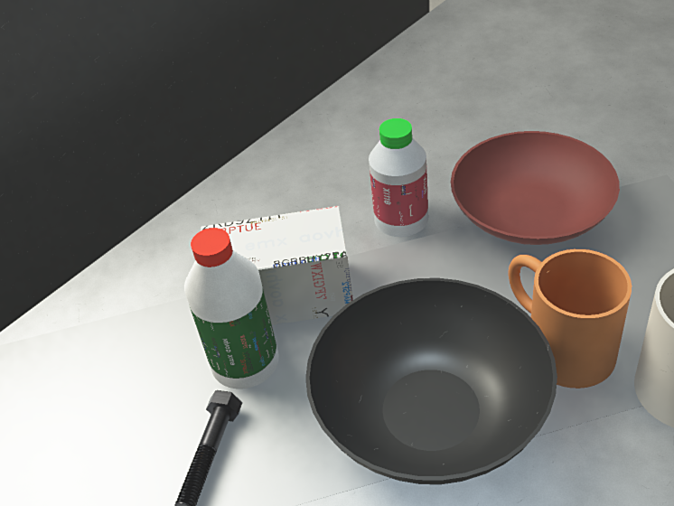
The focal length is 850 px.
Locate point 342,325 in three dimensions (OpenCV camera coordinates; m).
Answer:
(0.005, 0.060, 0.704)

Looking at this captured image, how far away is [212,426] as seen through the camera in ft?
2.224

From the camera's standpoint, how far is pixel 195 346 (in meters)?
0.765

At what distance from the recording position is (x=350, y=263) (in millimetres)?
819

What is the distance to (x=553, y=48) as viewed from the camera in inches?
41.18

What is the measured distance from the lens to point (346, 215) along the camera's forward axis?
0.868 m

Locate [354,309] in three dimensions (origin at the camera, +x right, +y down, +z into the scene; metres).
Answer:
(0.015, 0.047, 0.708)

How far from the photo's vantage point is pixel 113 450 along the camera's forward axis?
2.281ft

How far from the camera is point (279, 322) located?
77.1 centimetres

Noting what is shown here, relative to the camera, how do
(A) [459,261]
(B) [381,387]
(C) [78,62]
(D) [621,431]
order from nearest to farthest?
1. (D) [621,431]
2. (B) [381,387]
3. (A) [459,261]
4. (C) [78,62]

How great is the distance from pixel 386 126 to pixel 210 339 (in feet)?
0.842

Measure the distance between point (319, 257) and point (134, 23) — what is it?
16.84 inches

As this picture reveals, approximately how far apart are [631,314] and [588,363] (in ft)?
0.322

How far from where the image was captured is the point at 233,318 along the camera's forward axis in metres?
0.663

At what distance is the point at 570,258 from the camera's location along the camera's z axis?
0.684 metres

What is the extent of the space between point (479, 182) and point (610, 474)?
13.21 inches

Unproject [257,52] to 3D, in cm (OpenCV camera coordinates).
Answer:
(-10.8, -27.2, 115.3)

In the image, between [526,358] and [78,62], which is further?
[78,62]

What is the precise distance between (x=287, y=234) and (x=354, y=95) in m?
0.328

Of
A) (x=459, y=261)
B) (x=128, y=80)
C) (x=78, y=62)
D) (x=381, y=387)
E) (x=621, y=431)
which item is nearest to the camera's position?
(x=621, y=431)

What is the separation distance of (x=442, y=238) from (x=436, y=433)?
0.736 ft

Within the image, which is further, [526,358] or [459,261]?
[459,261]
